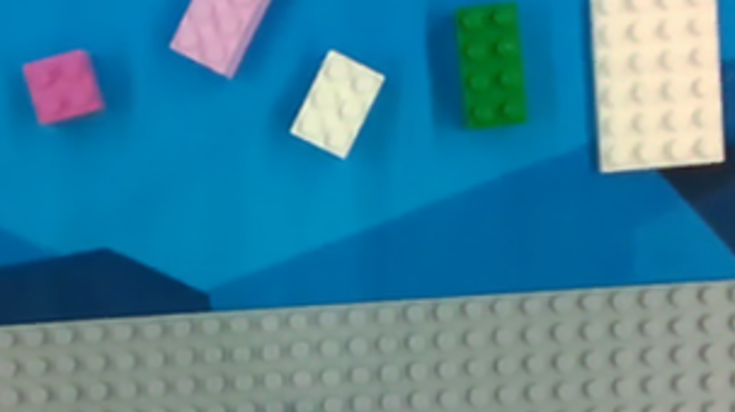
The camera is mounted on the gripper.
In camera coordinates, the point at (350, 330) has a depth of 30 cm.
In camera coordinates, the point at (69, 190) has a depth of 29 cm.
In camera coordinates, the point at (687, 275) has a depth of 31 cm.
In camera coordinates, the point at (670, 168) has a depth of 30 cm.
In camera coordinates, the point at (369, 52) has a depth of 30 cm.
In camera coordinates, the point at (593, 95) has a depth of 30 cm.
